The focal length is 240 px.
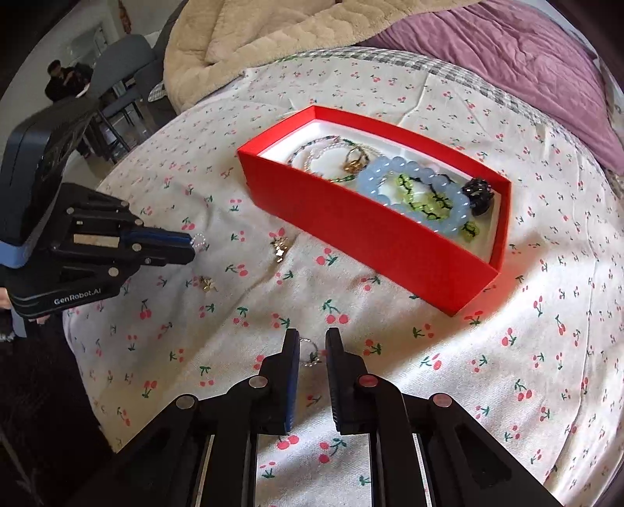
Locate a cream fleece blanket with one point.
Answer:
(272, 35)

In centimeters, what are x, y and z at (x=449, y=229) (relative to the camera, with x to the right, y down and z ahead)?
(7.8, -2.6, 12.0)

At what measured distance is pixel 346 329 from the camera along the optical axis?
14.5cm

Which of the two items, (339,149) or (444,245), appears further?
(339,149)

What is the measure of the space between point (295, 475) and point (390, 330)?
0.340 feet

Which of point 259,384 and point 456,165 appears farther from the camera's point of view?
point 456,165

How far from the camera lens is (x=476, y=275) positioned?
97 mm

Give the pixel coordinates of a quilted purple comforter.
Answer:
[546, 58]

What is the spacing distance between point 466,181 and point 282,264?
0.484 feet

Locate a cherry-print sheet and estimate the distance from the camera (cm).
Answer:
[507,351], 11.7 cm

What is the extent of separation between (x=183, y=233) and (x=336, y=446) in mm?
182

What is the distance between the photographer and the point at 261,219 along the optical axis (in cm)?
19.1

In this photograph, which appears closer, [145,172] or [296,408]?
[296,408]

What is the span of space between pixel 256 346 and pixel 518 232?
23.4 centimetres

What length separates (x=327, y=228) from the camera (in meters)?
0.156

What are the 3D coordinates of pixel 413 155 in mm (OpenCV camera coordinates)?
(77, -90, 154)

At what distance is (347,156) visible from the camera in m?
0.165

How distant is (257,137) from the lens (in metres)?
0.155

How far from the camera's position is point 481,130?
23.3 centimetres

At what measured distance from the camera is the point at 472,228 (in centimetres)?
11.9
